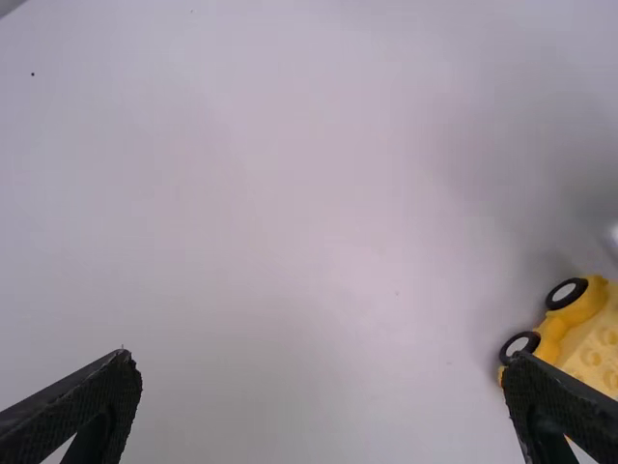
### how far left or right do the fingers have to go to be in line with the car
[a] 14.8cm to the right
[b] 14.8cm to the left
a

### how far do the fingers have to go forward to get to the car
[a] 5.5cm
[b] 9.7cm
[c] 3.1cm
b

